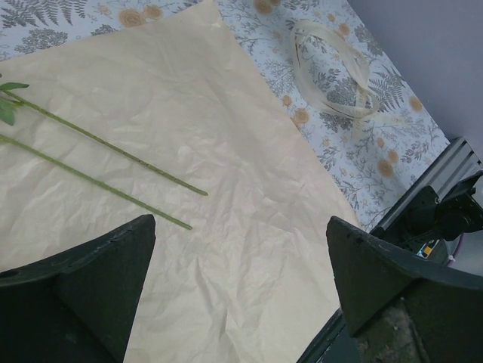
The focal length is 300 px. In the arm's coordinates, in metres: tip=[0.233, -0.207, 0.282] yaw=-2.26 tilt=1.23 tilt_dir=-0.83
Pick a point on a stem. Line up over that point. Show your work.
Stem: at (4, 138)
Where the gripper would land: (167, 262)
Gap right in the image: about -0.208 m
Gap up in the image: about 0.137 m
Image right, in the arm's axes = (cos(yaw), sin(yaw)) = (cos(-2.26), sin(-2.26)) = (-0.636, -0.772)
Image up, in the arm's axes = (-sin(yaw), cos(yaw)) = (0.772, -0.636)
Move = gap right * image right + gap up * image up = -0.208 * (-0.636, -0.772) + 0.137 * (0.772, -0.636) = (0.238, 0.073) m
Target = tip + move = (0.233, -0.207) + (0.238, 0.073) = (0.471, -0.134) m
Length of the move = sqrt(0.238^2 + 0.073^2) = 0.249 m
Lined up already (within 0.02 m)? 0.249 >= 0.02, so no
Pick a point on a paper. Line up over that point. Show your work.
Paper: at (240, 287)
Where the gripper would land: (167, 262)
Gap right in the image: about 0.102 m
Gap up in the image: about -0.031 m
Image right, in the arm's axes = (cos(yaw), sin(yaw)) = (cos(-2.26), sin(-2.26)) = (-0.636, -0.772)
Image up, in the arm's axes = (-sin(yaw), cos(yaw)) = (0.772, -0.636)
Move = gap right * image right + gap up * image up = 0.102 * (-0.636, -0.772) + (-0.031) * (0.772, -0.636) = (-0.089, -0.059) m
Target = tip + move = (0.233, -0.207) + (-0.089, -0.059) = (0.144, -0.266) m
Length of the move = sqrt((-0.089)^2 + (-0.059)^2) = 0.107 m
Lined up already (within 0.02 m)? 0.107 >= 0.02, so no
